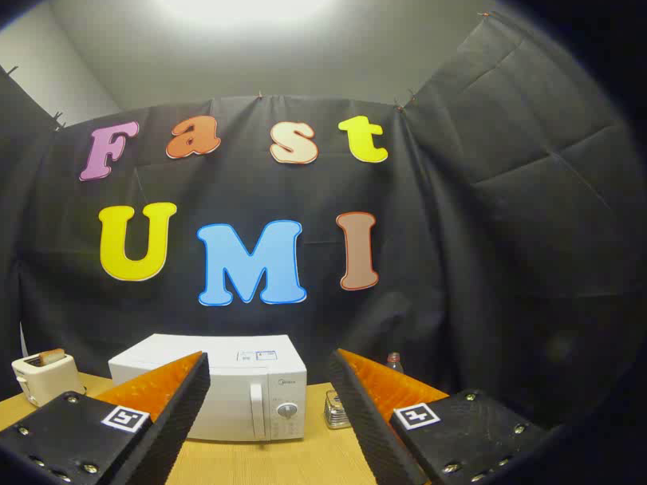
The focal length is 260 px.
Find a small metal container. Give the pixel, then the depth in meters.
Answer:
[337,412], 0.479 meters

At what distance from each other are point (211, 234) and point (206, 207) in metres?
0.110

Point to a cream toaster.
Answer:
(45, 376)

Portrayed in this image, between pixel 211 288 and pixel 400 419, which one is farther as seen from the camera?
pixel 211 288

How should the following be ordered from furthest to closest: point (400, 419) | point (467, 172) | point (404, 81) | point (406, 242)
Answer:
point (404, 81) > point (406, 242) > point (467, 172) > point (400, 419)

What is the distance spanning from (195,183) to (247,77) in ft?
5.391

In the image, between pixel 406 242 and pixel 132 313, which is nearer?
pixel 132 313

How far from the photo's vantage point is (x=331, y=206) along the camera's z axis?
0.896m

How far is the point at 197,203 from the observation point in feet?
2.630

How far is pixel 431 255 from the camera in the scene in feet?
2.944

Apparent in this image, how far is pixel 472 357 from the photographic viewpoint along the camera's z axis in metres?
0.658

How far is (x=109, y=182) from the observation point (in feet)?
2.386

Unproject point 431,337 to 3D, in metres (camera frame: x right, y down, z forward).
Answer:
(0.394, 0.367, 0.810)

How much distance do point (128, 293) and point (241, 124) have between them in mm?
844

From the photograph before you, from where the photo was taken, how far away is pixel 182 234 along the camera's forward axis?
767mm

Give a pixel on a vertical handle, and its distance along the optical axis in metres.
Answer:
(257, 410), 0.374 metres

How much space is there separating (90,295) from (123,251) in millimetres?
228

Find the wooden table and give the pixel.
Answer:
(282, 477)

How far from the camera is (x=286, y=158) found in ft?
2.985

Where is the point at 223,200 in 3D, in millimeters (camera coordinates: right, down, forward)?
(-329, -165, 820)

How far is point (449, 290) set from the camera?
2.671 feet
